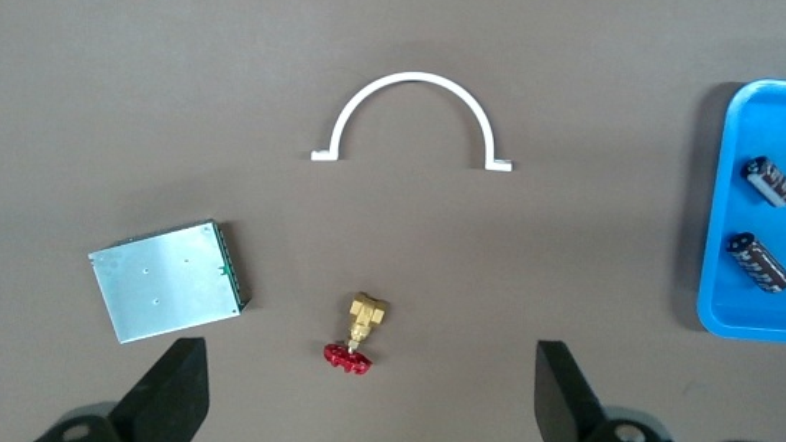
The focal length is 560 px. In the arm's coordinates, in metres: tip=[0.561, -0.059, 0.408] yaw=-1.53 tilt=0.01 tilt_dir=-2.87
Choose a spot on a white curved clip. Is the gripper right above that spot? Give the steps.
White curved clip: pixel (323, 154)
Where the gripper would land: (396, 183)
Gap right in the picture ≈ -0.071 m
Gap up in the picture ≈ 0.033 m
Picture right, in the arm's axes = (cos(yaw), sin(yaw)) = (cos(-1.53), sin(-1.53)) = (0.041, -0.999)
Picture up, in the arm's axes = (-sin(yaw), cos(yaw)) = (0.999, 0.041)
Move = gap right × picture right + gap up × picture up = -0.071 × (0.041, -0.999) + 0.033 × (0.999, 0.041) = (0.030, 0.072) m
New position = tip + move = (0.561, -0.059) + (0.030, 0.072) = (0.591, 0.013) m
Length of the move = √(0.030² + 0.072²) = 0.078 m
Lined up (within 0.02 m)? 0.078 ≥ 0.02, so no
